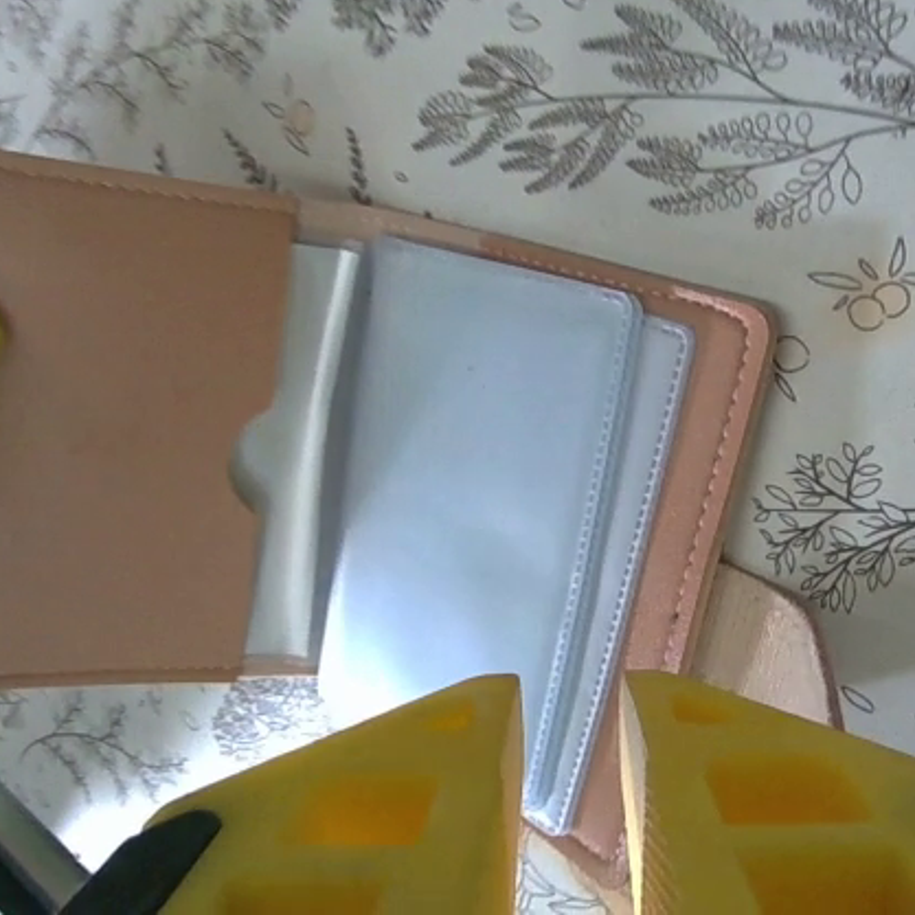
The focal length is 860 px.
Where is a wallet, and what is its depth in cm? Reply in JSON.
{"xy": [382, 453], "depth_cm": 17.0}
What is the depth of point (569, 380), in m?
0.14
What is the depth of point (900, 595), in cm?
12.2
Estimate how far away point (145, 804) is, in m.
0.25
